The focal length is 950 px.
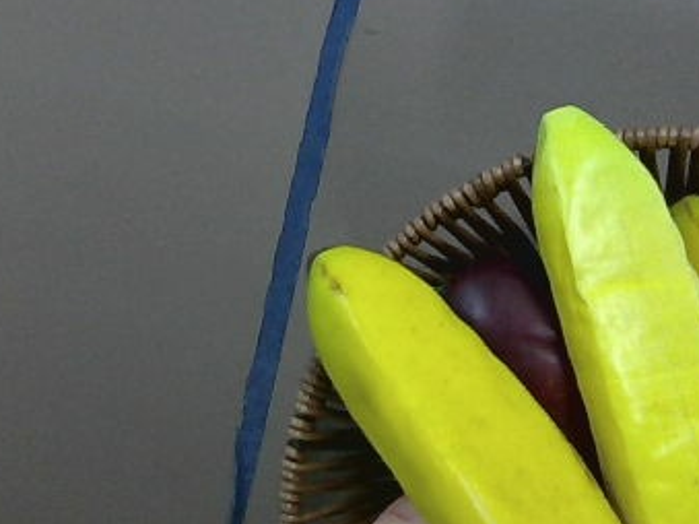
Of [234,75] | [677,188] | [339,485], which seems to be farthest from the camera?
[234,75]

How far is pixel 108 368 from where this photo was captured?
0.364 metres

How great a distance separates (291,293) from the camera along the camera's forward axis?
0.345 m

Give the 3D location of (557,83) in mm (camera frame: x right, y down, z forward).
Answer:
(71, -61, 318)

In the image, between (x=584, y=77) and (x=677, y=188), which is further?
(x=584, y=77)

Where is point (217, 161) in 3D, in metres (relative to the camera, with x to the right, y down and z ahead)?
(-0.047, -0.036, 0.351)

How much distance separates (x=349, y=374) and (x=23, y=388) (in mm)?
171

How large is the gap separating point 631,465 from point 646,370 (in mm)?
23

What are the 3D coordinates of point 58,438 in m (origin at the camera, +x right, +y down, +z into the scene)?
(-0.106, 0.065, 0.369)

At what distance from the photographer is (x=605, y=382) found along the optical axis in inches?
9.04

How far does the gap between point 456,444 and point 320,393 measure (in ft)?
0.243

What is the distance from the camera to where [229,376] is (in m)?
0.351

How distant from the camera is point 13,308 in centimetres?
37.3

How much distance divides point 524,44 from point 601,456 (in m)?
0.150

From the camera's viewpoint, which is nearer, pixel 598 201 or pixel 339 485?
pixel 598 201

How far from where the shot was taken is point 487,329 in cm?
27.1

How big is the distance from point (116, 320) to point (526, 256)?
0.507 feet

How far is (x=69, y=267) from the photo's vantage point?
1.204 ft

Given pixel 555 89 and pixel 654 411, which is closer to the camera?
pixel 654 411

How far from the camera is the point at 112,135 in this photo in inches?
14.23

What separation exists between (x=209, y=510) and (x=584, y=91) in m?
0.199

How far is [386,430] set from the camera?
242 mm

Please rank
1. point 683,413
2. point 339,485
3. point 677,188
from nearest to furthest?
point 683,413 < point 677,188 < point 339,485
